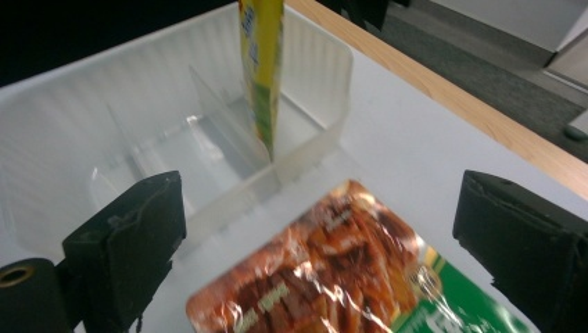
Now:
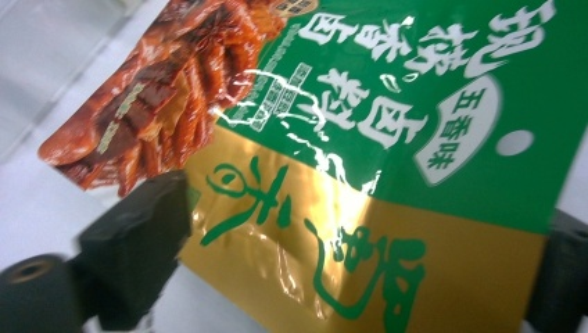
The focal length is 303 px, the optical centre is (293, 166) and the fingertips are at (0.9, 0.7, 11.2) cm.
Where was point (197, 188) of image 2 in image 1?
out of view
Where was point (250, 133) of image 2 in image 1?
out of view
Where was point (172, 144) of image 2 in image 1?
out of view
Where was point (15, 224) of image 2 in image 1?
out of view
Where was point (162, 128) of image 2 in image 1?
out of view
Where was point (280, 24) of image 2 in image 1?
[412, 301]
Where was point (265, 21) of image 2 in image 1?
[400, 288]
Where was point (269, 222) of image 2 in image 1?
out of view
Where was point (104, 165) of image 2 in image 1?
out of view
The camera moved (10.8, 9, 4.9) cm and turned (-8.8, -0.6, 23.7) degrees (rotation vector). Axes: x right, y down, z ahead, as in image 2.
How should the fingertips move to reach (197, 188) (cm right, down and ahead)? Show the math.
Same point in image 1: out of view, so can't triangulate
Depth by eye ~ 13.3 cm
Right of the camera = (x - centre x) * depth / focal length = (197 - 293) * 13.3 / 303 = -4.2 cm
Down from the camera = (y - centre y) * depth / focal length = (188 - 166) * 13.3 / 303 = 1.0 cm
Offset = (right, down, depth) - fingertips = (-4.2, 1.0, 13.3) - (0.9, 0.7, 11.2) = (-5.1, 0.3, 2.1) cm
Would closing now pinch that exact spot? no
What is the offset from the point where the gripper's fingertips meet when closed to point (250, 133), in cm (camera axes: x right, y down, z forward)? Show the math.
Same point in image 1: out of view, so can't triangulate
Depth by eye ~ 13.4 cm
Right of the camera = (x - centre x) * depth / focal length = (250 - 293) * 13.4 / 303 = -1.9 cm
Down from the camera = (y - centre y) * depth / focal length = (133 - 166) * 13.4 / 303 = -1.5 cm
Offset = (right, down, depth) - fingertips = (-1.9, -1.5, 13.4) - (0.9, 0.7, 11.2) = (-2.8, -2.2, 2.2) cm
Would closing now pinch that exact spot? no
